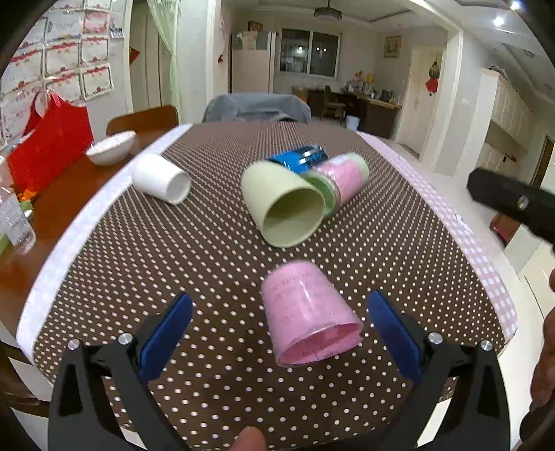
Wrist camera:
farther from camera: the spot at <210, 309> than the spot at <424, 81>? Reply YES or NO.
NO.
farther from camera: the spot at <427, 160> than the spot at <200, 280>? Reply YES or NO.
YES.
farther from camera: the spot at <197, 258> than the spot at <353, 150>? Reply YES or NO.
NO.
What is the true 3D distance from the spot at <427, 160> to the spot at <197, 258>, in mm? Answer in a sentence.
The spot at <197, 258> lies at a distance from the spot at <427, 160> of about 3604 mm.
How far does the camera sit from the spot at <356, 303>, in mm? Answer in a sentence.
The camera sees the spot at <356, 303> at a depth of 198 mm.
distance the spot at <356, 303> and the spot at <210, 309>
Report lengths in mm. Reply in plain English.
Straight-line distance, the spot at <356, 303> to the spot at <210, 309>: 143 mm.
